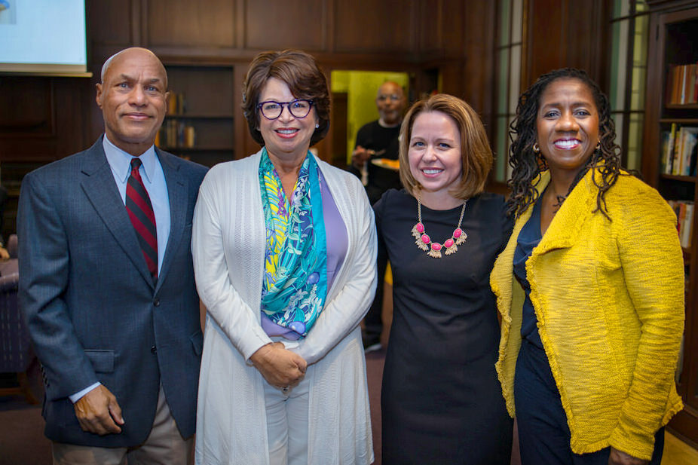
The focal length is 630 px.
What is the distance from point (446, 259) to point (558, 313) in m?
0.35

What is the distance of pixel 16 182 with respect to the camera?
6793 millimetres

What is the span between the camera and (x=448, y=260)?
6.00 feet

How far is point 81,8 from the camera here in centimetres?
631

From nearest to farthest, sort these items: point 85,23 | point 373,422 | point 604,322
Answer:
1. point 604,322
2. point 373,422
3. point 85,23

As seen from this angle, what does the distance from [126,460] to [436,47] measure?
6.09 m

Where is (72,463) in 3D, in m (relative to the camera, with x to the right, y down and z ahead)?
(-0.79, 0.66, 1.79)

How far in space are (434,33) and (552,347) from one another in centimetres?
606

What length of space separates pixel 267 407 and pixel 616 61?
4.14 meters

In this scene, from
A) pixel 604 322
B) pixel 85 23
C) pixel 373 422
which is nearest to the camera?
pixel 604 322

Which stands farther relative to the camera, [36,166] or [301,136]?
[36,166]

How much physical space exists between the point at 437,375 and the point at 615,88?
3.72m

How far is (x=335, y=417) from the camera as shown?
6.13 feet

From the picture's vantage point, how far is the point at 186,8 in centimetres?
693

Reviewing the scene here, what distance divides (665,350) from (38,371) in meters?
3.81

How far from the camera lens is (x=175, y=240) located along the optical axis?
1.79 meters

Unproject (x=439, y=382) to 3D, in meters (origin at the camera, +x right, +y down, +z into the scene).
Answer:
(0.27, 0.44, 1.86)

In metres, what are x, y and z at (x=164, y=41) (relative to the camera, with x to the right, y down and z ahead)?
(-2.03, -2.10, 6.92)

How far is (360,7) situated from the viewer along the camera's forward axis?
285 inches

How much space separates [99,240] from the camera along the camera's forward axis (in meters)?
1.70

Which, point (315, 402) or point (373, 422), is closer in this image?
point (315, 402)

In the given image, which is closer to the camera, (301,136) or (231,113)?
(301,136)

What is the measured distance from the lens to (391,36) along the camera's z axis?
732cm
